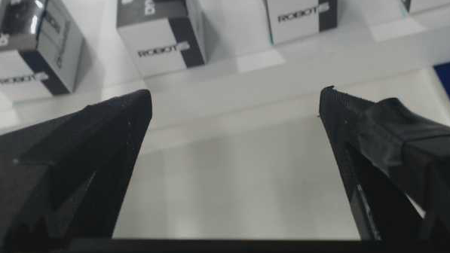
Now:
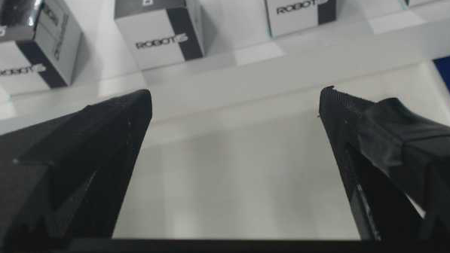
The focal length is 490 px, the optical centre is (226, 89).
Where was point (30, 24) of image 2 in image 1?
[32, 33]
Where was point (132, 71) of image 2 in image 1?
[134, 78]
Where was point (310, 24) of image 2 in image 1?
[311, 31]
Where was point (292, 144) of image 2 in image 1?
[293, 150]
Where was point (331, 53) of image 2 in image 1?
[332, 60]
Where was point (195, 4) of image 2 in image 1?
[196, 11]
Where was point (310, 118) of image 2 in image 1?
[311, 122]
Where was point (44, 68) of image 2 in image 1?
[47, 77]
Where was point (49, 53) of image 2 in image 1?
[51, 62]
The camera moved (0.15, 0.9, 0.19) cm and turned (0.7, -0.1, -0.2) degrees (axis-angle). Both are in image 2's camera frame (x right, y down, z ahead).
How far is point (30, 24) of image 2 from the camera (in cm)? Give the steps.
Match in image 1: (32, 33)
Lens distortion: small
With the camera's turn undone = (32, 33) rotated by (-0.7, 0.1, 0.2) degrees = (33, 38)
Shift in y = 38 - 24 = 14 px
Pixels from centre = 38 - 89 = -51 px
Depth = (focal length * move down - pixels from centre * move ahead) / shift = (490 * 0.9 - (-51) * 0.19) / 14 = (441 - (-9.69)) / 14 = 450.69 / 14 = 32.2 cm
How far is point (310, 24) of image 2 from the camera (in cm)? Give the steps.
Match in image 1: (311, 31)
Lens distortion: small
With the camera's turn undone = (311, 31) rotated by (-0.7, 0.1, 0.2) degrees = (312, 37)
Shift in y = 37 - 24 = 13 px
Pixels from centre = 37 - 89 = -52 px
Depth = (focal length * move down - pixels from centre * move ahead) / shift = (490 * 0.9 - (-52) * 0.19) / 13 = (441 - (-9.88)) / 13 = 450.88 / 13 = 34.7 cm
